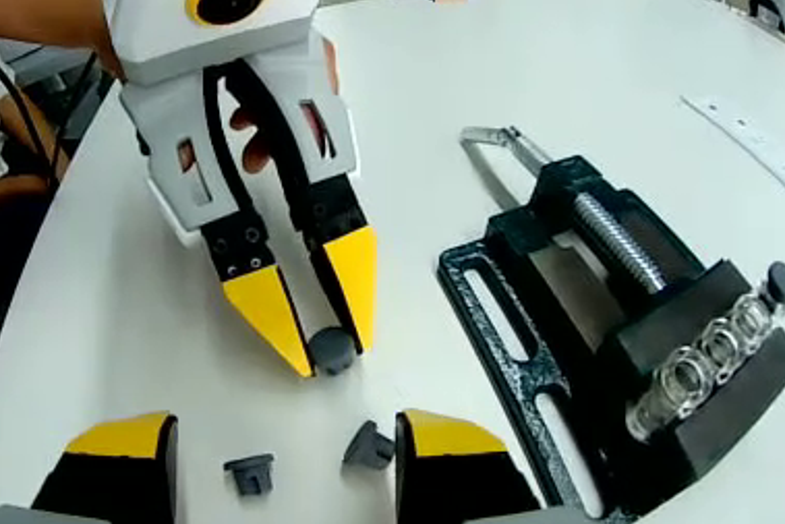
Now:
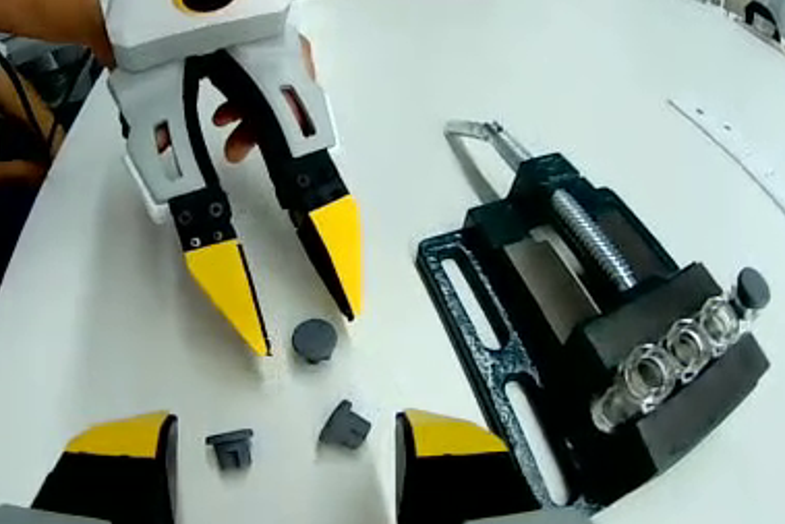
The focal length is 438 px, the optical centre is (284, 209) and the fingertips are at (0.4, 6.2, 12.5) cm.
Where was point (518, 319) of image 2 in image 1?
[546, 329]
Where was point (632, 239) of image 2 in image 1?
[658, 240]
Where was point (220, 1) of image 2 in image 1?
[240, 12]
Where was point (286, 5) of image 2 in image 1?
[311, 12]
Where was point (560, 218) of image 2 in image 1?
[584, 222]
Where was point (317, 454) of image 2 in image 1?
[341, 477]
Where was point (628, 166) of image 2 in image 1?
[646, 166]
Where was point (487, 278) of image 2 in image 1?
[512, 288]
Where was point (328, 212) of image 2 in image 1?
[343, 243]
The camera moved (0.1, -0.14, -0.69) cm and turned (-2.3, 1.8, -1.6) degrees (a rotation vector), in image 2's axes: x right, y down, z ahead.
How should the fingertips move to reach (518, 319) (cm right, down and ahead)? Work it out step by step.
In image 1: (546, 329)
Lens distortion: too large to triangulate
Depth by eye ≈ 16.3 cm
Right of the camera ≈ 9.9 cm
Down from the camera ≈ 4.7 cm
From the fingertips = (right, down, depth) − fingertips = (9.9, 4.7, 16.3) − (0.4, 6.2, 12.5) = (9.5, -1.5, 3.8) cm
Between the fingers? no
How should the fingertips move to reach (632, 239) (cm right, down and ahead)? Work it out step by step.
In image 1: (658, 240)
Lens distortion: too large to triangulate
Depth by eye ≈ 16.2 cm
Right of the camera ≈ 16.8 cm
Down from the camera ≈ 1.4 cm
From the fingertips = (right, down, depth) − fingertips = (16.8, 1.4, 16.2) − (0.4, 6.2, 12.5) = (16.4, -4.8, 3.7) cm
Between the fingers? no
